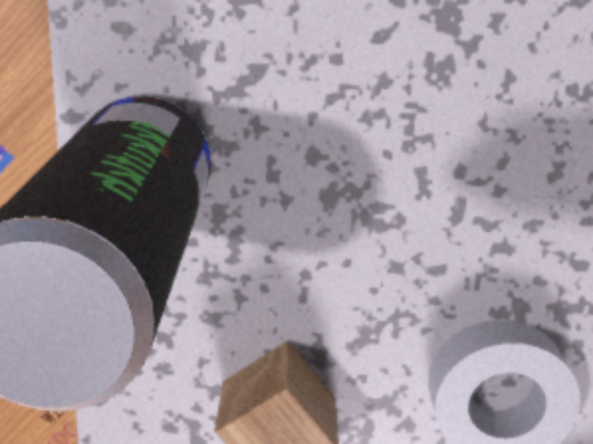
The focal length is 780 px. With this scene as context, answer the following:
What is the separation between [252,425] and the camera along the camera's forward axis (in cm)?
31.5

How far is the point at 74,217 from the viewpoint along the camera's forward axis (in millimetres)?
184

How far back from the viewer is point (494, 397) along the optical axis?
1.154 feet

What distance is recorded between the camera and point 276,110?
30.3 centimetres

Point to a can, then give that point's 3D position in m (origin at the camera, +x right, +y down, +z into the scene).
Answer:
(80, 260), at (-0.050, 0.009, 0.180)

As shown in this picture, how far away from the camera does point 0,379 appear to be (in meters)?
0.19

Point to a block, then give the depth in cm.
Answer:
(278, 417), 31.4 cm
